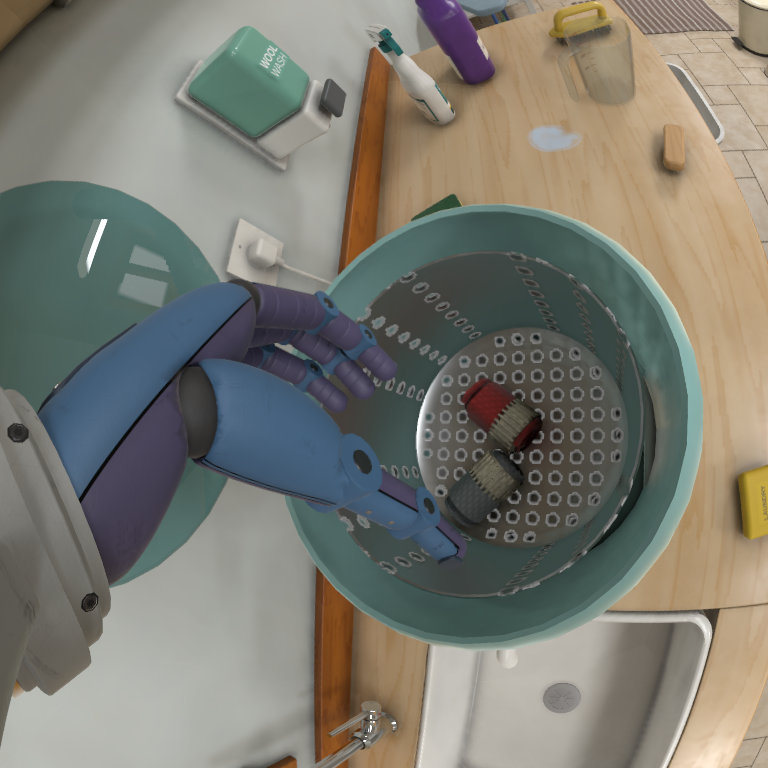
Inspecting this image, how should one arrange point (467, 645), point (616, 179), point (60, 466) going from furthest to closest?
1. point (616, 179)
2. point (467, 645)
3. point (60, 466)

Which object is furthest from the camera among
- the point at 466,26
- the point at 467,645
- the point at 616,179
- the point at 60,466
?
the point at 466,26

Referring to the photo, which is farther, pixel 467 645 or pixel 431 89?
pixel 431 89

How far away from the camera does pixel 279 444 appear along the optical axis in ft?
0.297

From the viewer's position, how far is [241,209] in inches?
18.87

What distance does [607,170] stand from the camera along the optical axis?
49.1 centimetres

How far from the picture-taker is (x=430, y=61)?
780 mm

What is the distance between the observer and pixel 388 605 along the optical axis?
0.845 ft

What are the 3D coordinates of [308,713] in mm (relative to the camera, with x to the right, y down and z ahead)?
(-130, 566, 484)

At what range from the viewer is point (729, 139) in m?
0.996

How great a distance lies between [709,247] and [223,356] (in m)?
0.613

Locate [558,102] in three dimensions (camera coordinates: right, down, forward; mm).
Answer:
(340, -548, 557)

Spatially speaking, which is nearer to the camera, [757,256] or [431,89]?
[757,256]

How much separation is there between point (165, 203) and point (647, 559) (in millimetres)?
554

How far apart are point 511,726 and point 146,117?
1231 millimetres

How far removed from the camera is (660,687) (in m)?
0.419

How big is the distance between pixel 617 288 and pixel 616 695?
29.98 inches

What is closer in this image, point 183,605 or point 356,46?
point 183,605

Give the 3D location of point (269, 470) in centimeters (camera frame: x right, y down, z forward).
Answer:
(-2.9, 2.2, 9.2)

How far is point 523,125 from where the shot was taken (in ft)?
1.945

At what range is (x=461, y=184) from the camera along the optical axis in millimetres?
646

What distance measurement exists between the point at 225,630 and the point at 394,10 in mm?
1893

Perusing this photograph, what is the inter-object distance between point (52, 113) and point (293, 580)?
0.691m
